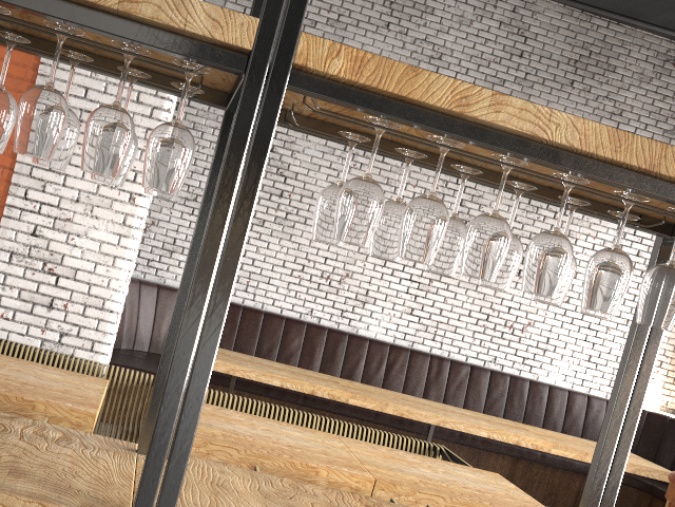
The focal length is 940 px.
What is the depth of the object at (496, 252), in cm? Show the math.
Edges: (527, 183), (493, 287)
Actual size ≈ 27.3 cm
Size in pixels = √((527 - 493)² + (287 - 183)²) = 109 px
Distance from the camera = focal length · actual size / size in pixels = 940 · 27.3 / 109 = 235.4 cm
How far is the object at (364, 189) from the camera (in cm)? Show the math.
Edges: (387, 120), (345, 248)
Actual size ≈ 28.8 cm
Size in pixels = √((387 - 345)² + (248 - 120)²) = 135 px
Distance from the camera = focal length · actual size / size in pixels = 940 · 28.8 / 135 = 200.5 cm
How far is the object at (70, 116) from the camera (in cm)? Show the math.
Edges: (81, 53), (52, 170)
Actual size ≈ 28.1 cm
Size in pixels = √((81 - 52)² + (170 - 53)²) = 121 px
Distance from the camera = focal length · actual size / size in pixels = 940 · 28.1 / 121 = 218.3 cm
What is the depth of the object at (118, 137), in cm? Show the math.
Edges: (131, 68), (111, 187)
Actual size ≈ 28.4 cm
Size in pixels = √((131 - 111)² + (187 - 68)²) = 121 px
Distance from the camera = focal length · actual size / size in pixels = 940 · 28.4 / 121 = 220.6 cm
